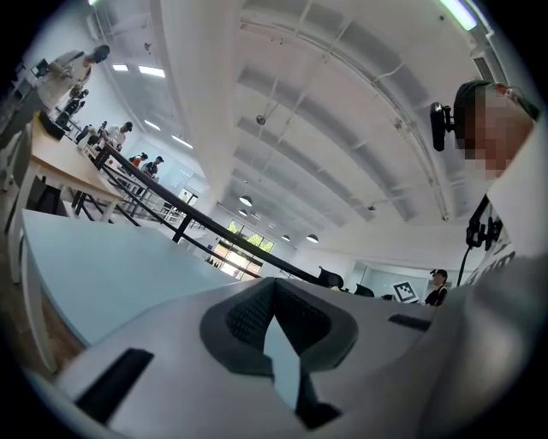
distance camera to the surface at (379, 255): 11.6 feet
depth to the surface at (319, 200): 15.6 feet
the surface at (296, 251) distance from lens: 22.9 feet
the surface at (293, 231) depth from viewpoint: 22.4 feet
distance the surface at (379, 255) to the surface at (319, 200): 9.5 feet
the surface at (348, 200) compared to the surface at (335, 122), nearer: the surface at (335, 122)
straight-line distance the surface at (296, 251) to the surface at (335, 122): 20.4 feet
